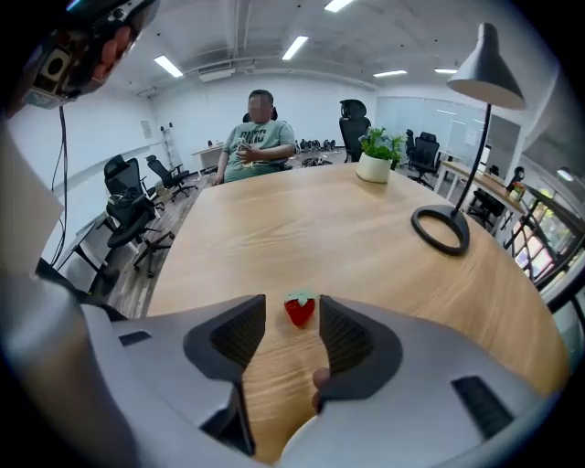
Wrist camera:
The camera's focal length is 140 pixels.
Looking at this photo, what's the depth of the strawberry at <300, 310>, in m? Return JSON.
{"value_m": 0.135}

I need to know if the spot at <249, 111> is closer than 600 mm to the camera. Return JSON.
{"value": false}

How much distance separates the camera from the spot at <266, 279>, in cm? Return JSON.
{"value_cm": 18.5}

